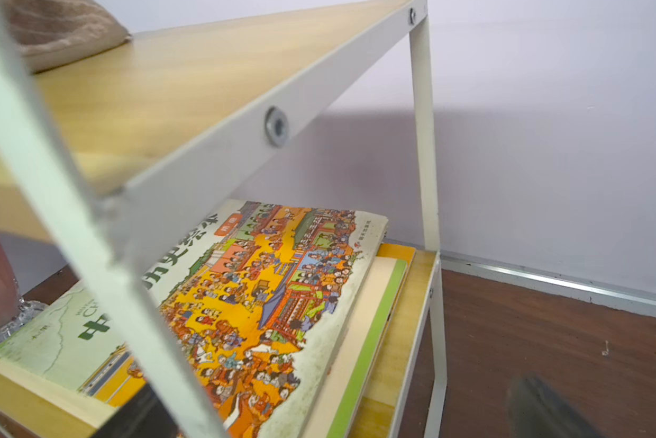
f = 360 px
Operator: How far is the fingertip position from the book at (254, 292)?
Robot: around 7.2 inches
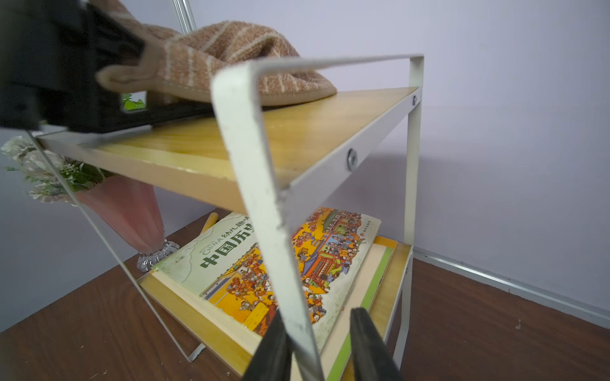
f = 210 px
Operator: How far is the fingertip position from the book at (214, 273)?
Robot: around 8.0 inches
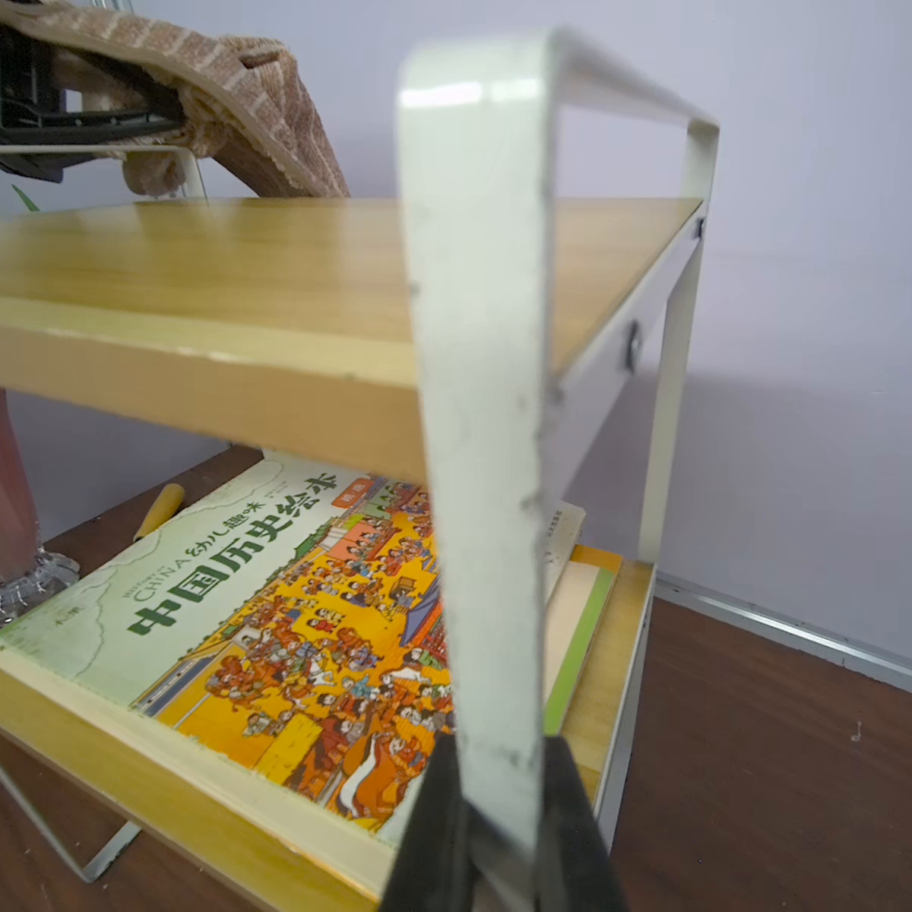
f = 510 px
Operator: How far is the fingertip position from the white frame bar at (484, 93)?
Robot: around 3.7 inches
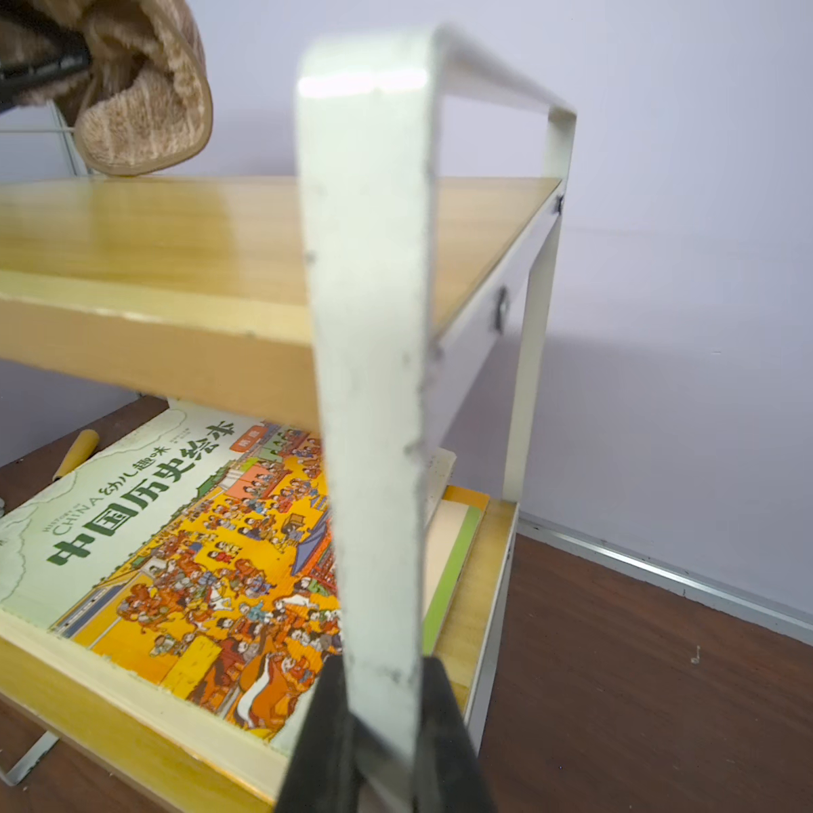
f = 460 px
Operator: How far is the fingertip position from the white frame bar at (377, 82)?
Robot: around 3.7 inches
